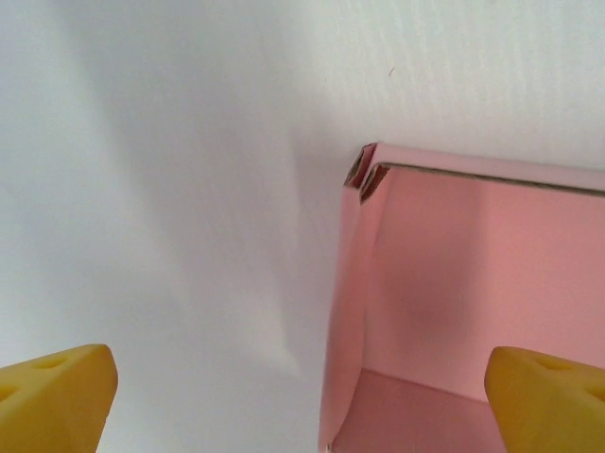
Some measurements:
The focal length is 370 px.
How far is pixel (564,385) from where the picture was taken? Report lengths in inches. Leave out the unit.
2.8
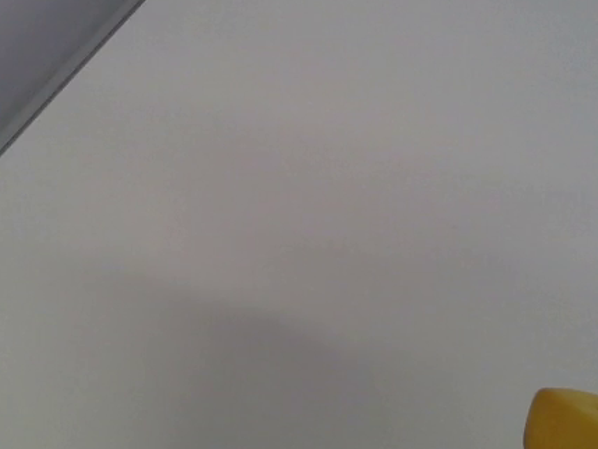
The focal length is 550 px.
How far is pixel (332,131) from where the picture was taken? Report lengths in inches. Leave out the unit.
11.8
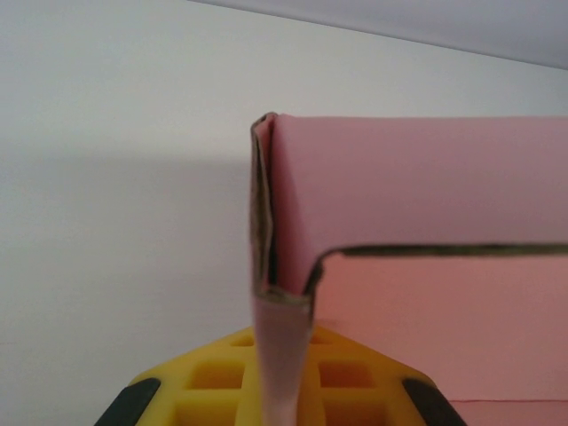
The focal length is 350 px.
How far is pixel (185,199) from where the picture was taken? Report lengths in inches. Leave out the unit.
9.7
